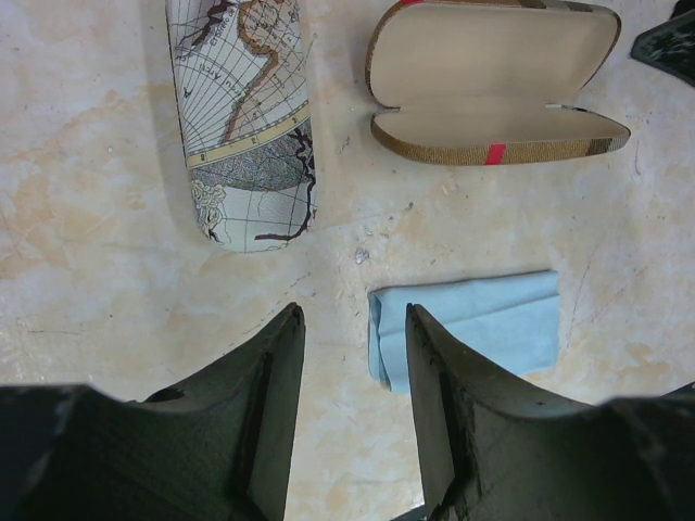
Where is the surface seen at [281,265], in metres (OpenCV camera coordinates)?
(-0.039, 0.002, 0.235)

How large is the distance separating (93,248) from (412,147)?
0.162m

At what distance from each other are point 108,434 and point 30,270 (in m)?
0.202

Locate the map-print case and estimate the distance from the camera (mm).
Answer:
[244, 119], 189 mm

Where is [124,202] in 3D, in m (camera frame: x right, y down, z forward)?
(-0.113, -0.029, 0.209)

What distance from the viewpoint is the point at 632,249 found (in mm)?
321

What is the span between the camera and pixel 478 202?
0.275 meters

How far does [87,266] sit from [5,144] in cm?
6.5

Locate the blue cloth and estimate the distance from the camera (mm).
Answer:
(478, 326), 276 mm

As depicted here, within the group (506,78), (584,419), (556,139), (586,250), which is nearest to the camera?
(584,419)

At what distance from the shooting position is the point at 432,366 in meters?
0.102

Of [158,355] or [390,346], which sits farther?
[390,346]

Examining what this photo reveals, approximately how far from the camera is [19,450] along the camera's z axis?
0.031m

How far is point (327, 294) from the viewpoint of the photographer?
0.800 feet

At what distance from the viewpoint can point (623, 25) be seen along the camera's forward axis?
1.025ft

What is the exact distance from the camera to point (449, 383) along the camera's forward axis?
0.278 ft

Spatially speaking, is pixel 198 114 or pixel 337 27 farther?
pixel 337 27

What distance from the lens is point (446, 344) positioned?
4.15 inches

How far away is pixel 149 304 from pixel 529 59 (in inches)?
10.35
